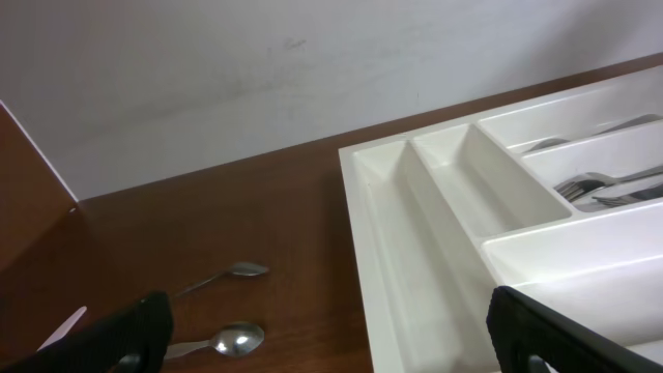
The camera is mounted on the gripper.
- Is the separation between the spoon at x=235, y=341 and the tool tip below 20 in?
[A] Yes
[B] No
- A
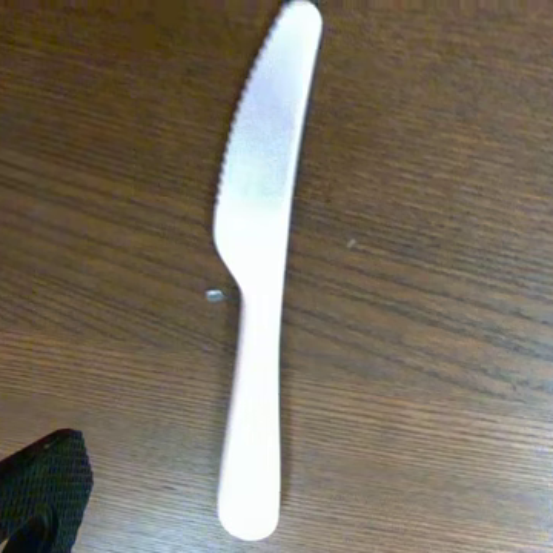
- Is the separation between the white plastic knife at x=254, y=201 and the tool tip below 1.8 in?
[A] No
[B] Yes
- A
